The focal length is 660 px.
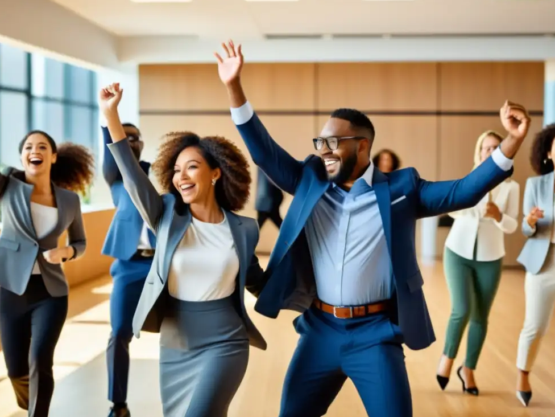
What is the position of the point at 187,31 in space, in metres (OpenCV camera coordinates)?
(-1.35, -2.65, 9.95)

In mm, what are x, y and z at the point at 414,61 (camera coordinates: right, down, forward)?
(2160, -2321, 10451)

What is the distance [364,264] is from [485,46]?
8.69 m

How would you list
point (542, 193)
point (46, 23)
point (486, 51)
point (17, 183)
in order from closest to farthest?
1. point (17, 183)
2. point (542, 193)
3. point (46, 23)
4. point (486, 51)

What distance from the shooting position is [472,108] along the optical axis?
10531mm

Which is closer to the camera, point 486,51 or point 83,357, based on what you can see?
point 83,357

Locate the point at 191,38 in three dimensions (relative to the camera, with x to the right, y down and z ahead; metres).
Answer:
(-1.36, -2.68, 10.47)

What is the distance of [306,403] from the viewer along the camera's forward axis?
2.54m

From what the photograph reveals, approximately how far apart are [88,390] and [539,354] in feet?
11.4

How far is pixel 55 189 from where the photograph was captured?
139 inches

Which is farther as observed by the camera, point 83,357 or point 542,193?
point 83,357

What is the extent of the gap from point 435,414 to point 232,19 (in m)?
6.44

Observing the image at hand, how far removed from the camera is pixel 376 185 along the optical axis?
2497 mm

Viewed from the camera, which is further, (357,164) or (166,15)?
(166,15)

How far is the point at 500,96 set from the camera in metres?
10.5

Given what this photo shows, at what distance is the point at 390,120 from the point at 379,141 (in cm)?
38

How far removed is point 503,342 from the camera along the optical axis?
5.72 m

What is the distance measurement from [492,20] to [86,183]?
274 inches

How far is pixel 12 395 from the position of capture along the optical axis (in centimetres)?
423

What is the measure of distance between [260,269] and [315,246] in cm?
29

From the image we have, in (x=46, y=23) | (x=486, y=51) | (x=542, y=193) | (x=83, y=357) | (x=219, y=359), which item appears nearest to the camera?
(x=219, y=359)

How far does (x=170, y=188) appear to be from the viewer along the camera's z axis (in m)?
2.88

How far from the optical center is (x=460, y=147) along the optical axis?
1063 centimetres
